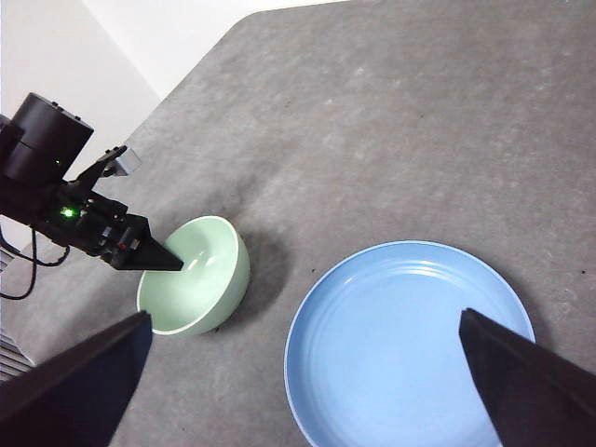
1. how far do my fingers have to go to hit the plate at (410, 345), each way
0.087 meters right, 0.153 meters down, 0.187 meters forward
2. Suppose you drive the end effector forward by 0.1 meters. Would you still come up short of the bowl at (201, 270)?
Yes
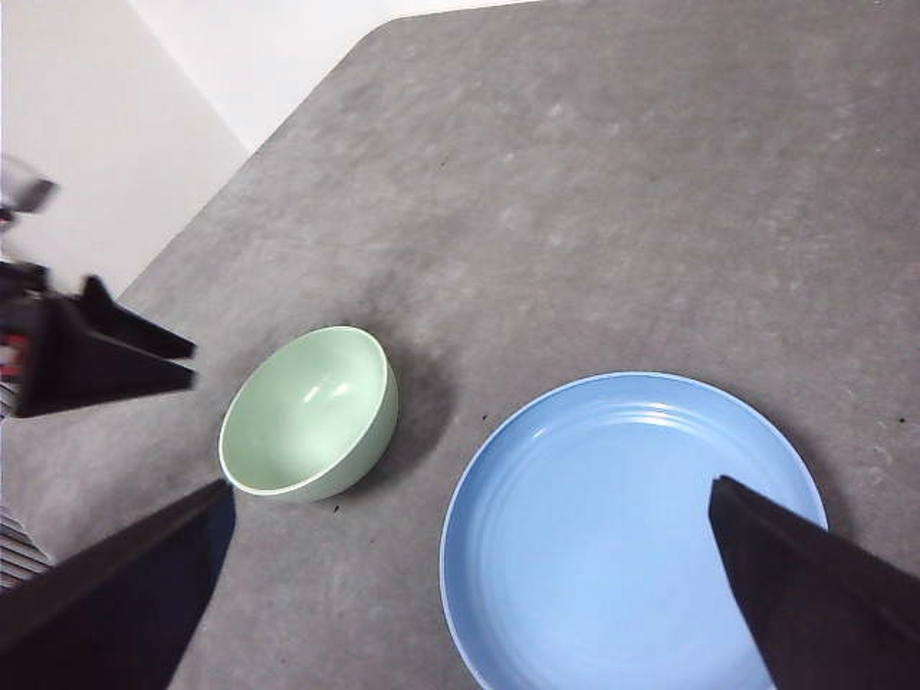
3. how far do my fingers have to go to hit the plate at (633, 534), each way
0.088 meters right, 0.154 meters down, 0.189 meters forward
